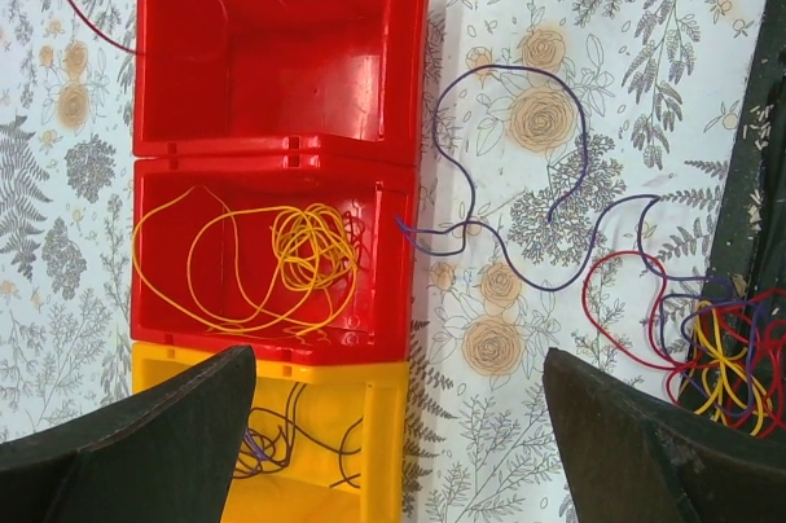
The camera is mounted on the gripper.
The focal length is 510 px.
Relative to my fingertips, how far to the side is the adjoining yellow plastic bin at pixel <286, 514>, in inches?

From here, 3 inches left.

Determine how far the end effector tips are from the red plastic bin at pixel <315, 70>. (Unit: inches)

Something like 11 inches.

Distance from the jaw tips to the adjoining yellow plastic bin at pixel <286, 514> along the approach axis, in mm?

23 millimetres ahead.

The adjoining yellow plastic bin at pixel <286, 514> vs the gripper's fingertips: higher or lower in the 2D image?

The adjoining yellow plastic bin at pixel <286, 514> is lower in the 2D image.

